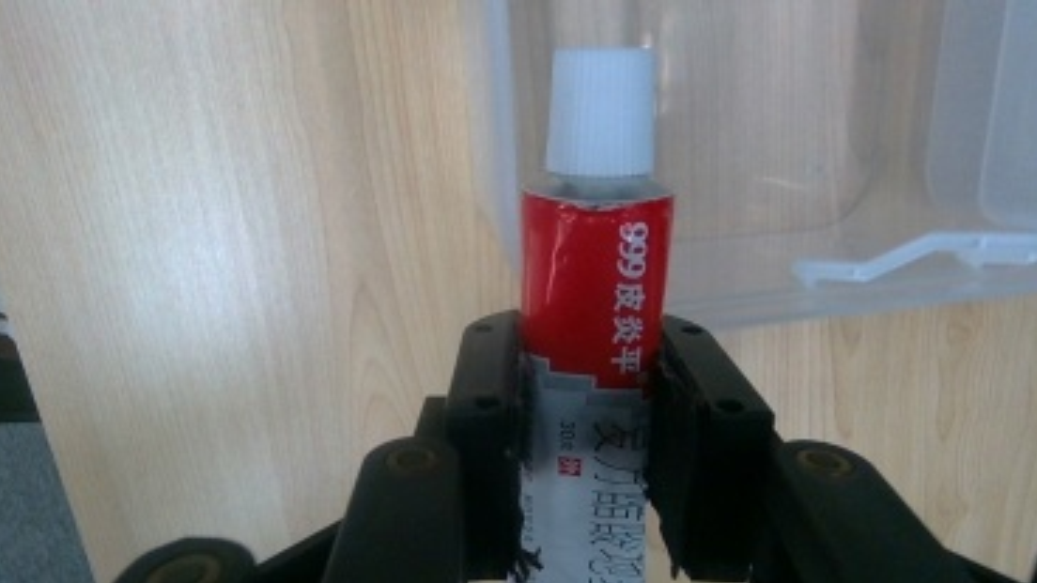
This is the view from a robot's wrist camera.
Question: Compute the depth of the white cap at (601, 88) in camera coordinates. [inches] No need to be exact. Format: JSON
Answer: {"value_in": 3}

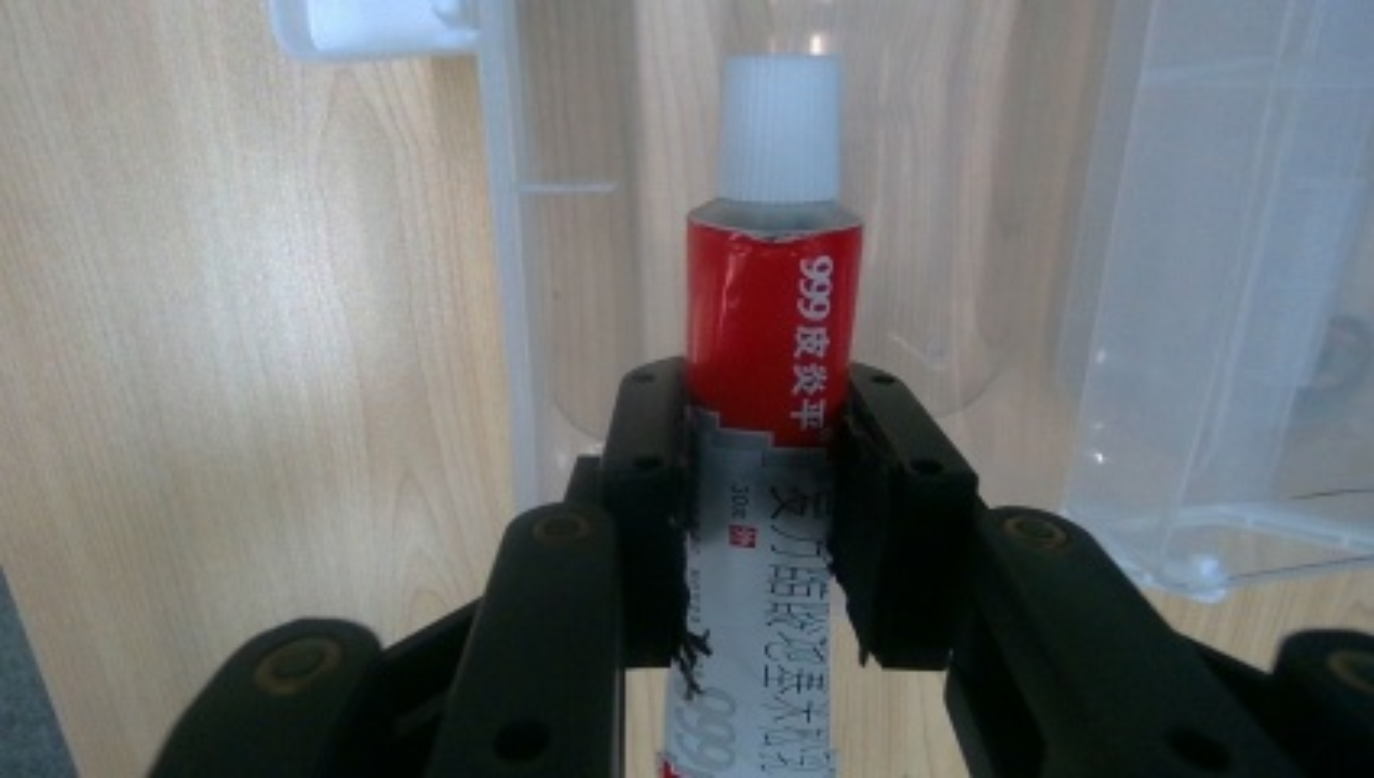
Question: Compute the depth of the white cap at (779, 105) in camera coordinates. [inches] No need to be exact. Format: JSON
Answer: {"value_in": 3}

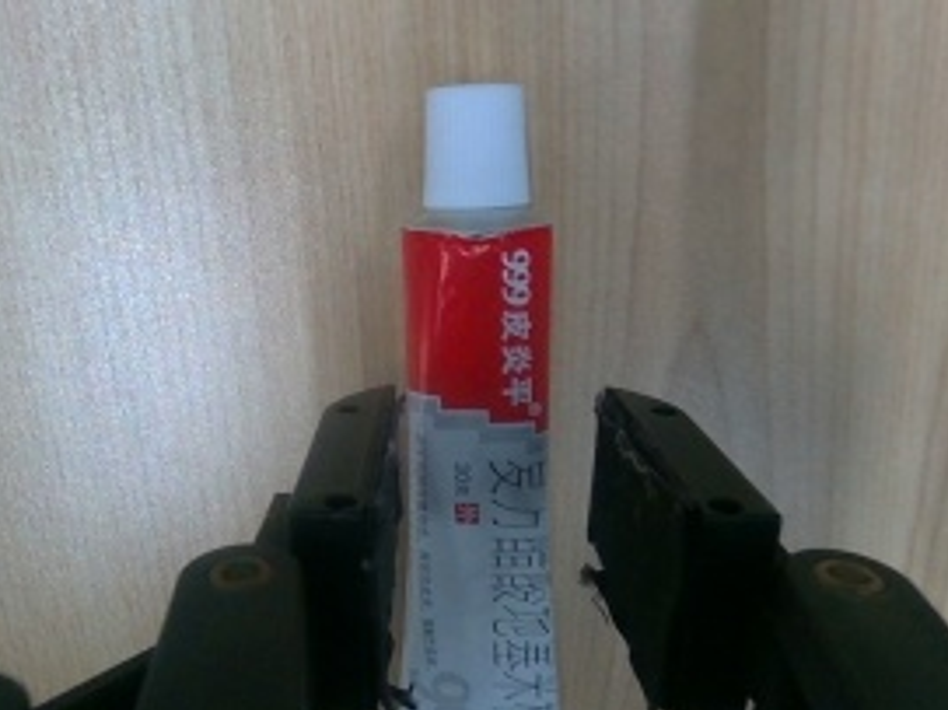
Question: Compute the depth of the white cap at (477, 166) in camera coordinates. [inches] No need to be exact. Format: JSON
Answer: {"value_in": 3}

